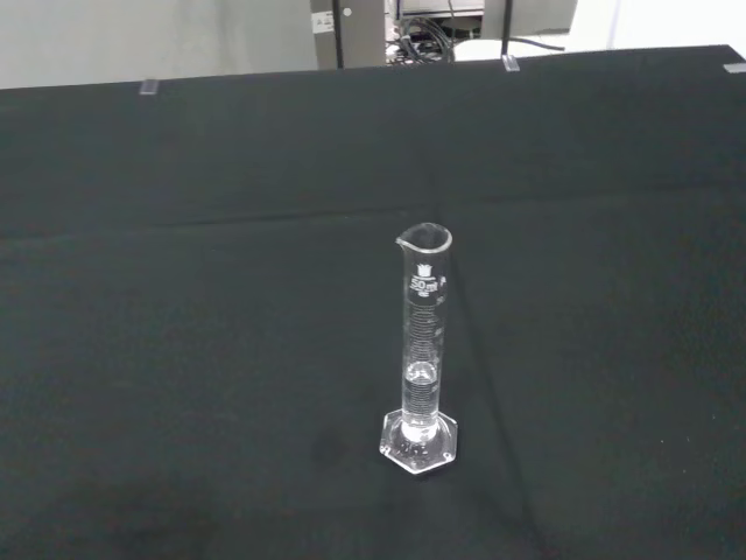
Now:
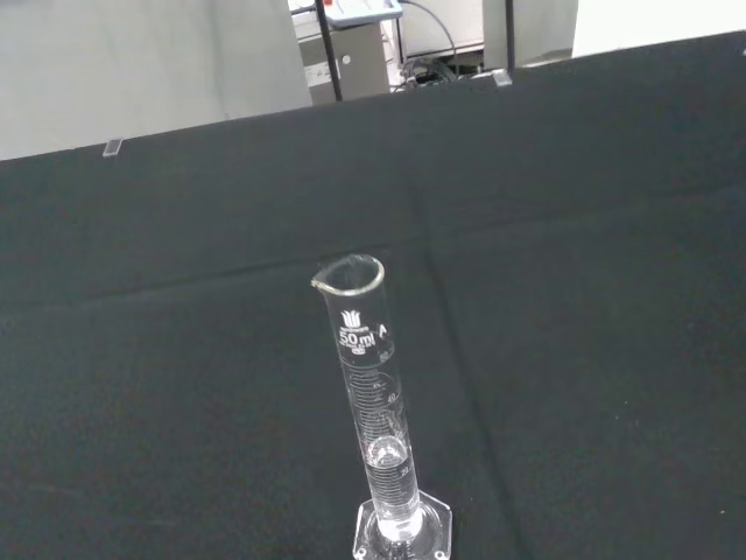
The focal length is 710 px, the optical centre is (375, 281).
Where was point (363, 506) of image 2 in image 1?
[387, 416]
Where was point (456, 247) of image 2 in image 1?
[465, 216]
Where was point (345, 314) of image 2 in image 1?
[420, 266]
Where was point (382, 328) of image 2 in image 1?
[443, 279]
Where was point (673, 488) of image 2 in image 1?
[628, 422]
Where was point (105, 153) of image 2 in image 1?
[142, 91]
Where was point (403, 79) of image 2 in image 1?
[398, 36]
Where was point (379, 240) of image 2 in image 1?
[395, 203]
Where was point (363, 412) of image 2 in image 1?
[414, 340]
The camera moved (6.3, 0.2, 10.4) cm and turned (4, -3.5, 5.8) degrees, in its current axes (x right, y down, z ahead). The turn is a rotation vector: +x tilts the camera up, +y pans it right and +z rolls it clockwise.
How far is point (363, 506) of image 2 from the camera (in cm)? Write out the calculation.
In image 1: (387, 416)
Lens distortion: small
With the camera's turn undone = (387, 416) rotated by (-4, 3.5, -5.8) degrees = (447, 464)
Disparity in x = 447 − 363 = 84 px
Pixels from centre = 447 − 375 = 72 px
Depth = (focal length × move right − pixels from centre × move ahead) / disparity = (710 × 6.3 − 72 × 10.4) / 84 = (4473 − 748.8) / 84 = 3724.2 / 84 = 44.3 cm
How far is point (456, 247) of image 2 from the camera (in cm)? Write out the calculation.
In image 1: (465, 216)
Lens distortion: small
With the camera's turn undone = (465, 216) rotated by (-4, 3.5, -5.8) degrees = (504, 254)
Disparity in x = 504 − 456 = 48 px
Pixels from centre = 504 − 375 = 129 px
Depth = (focal length × move right − pixels from centre × move ahead) / disparity = (710 × 6.3 − 129 × 10.4) / 48 = (4473 − 1341.6) / 48 = 3131.4 / 48 = 65.2 cm
